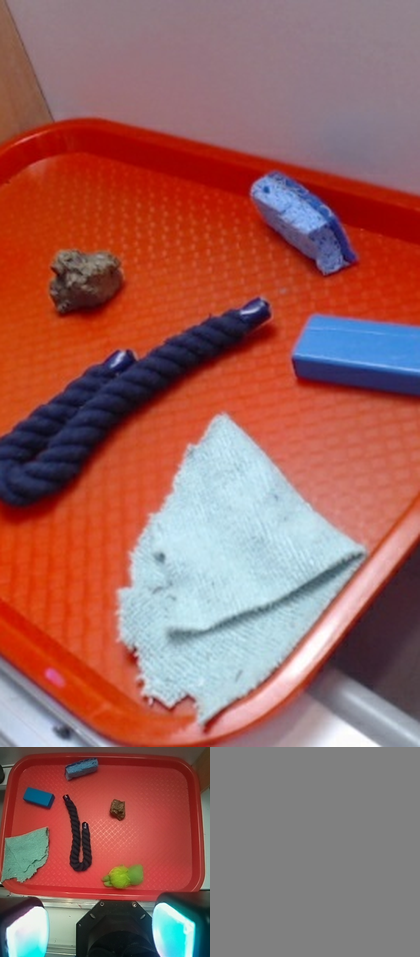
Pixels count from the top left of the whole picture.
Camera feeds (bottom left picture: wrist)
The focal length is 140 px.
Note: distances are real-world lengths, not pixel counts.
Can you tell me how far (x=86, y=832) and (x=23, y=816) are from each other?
0.513 feet

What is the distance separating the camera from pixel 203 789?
0.33 meters

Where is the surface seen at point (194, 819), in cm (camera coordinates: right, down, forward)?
(20.7, -7.6, 33.2)

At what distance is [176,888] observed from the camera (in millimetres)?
320

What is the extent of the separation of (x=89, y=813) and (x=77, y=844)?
0.08m

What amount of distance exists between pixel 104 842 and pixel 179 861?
0.574 feet

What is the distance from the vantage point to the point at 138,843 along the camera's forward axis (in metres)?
0.33

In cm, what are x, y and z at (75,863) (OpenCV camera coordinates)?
(-6.3, 2.6, 30.7)

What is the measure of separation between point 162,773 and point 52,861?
1.105 ft

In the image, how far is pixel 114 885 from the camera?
0.977 ft

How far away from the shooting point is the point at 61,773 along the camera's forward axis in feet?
1.11

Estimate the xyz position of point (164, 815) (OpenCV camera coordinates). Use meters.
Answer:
(0.138, -0.085, 0.339)

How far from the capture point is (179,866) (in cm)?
32.8

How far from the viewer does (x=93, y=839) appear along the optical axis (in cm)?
32.4

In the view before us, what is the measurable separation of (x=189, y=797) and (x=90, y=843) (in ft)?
0.86

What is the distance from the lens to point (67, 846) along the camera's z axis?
32.0cm

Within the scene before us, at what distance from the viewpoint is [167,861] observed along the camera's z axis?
1.075 ft

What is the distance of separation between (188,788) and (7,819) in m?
0.44
